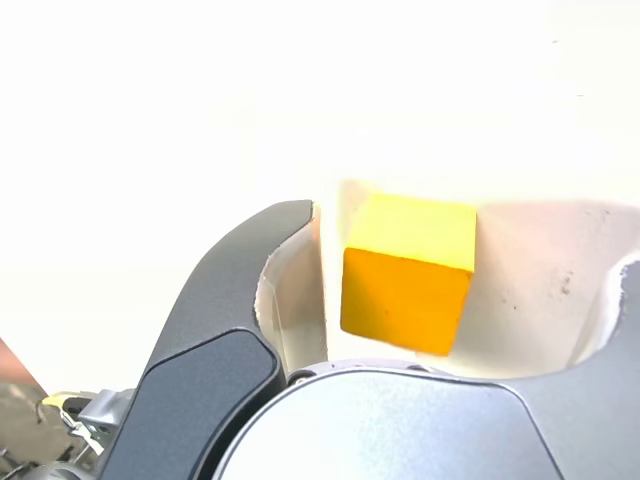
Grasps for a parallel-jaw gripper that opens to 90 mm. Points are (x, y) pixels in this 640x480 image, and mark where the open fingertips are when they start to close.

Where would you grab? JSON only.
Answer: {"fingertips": [[334, 238], [497, 271]]}

